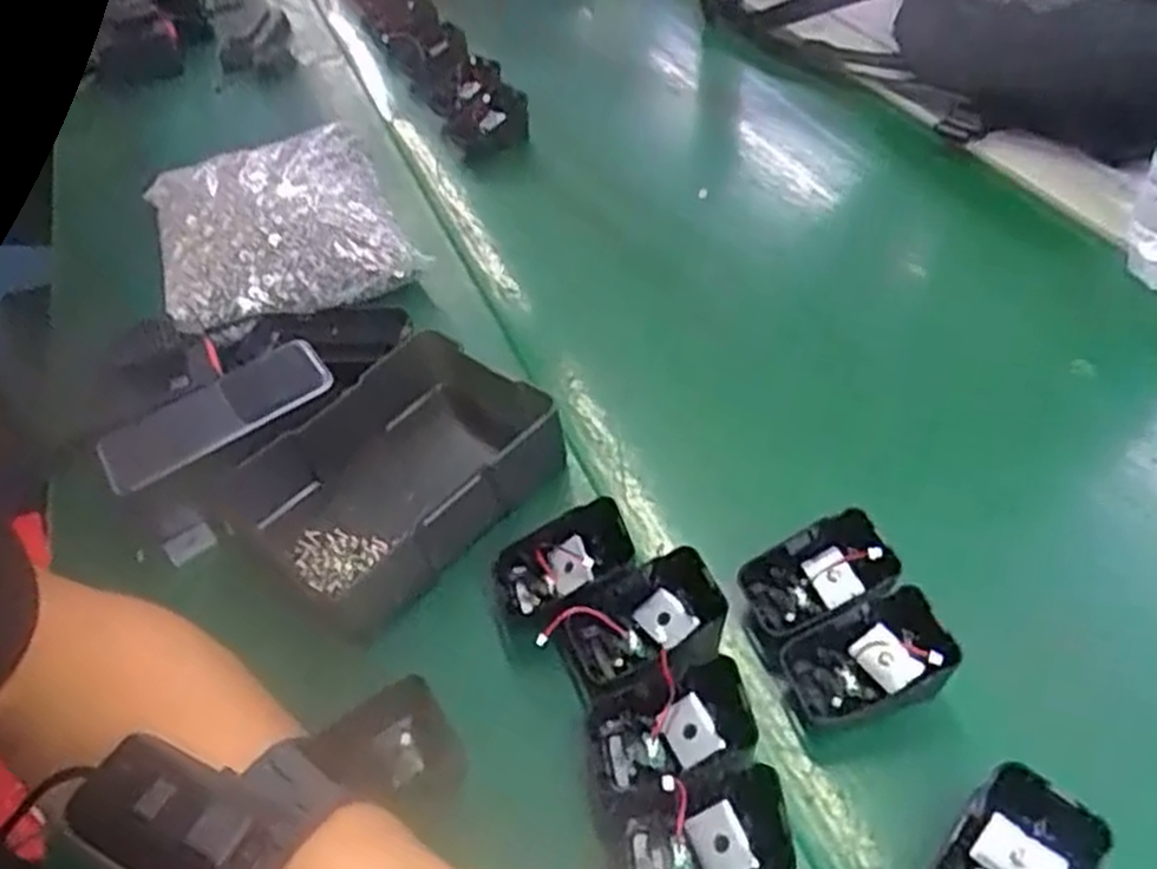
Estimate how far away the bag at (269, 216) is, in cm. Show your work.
Opposite edges: (164, 311), (411, 242)
Physical size parallel to the image plane ≈ 19.2 cm
Apparent size = √((411 − 164)² + (311 − 242)²) = 256 px
Focal length ≈ 910 px
Depth = focal length × physical size / apparent size = 910 × 19.2 / 256 = 68.2 cm
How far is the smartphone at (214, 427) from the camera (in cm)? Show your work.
Opposite edges: (104, 472), (322, 361)
Physical size parallel to the image plane ≈ 14.0 cm
Apparent size = √((322 − 104)² + (472 − 361)²) = 245 px
Depth = focal length × physical size / apparent size = 910 × 14.0 / 245 = 52.0 cm
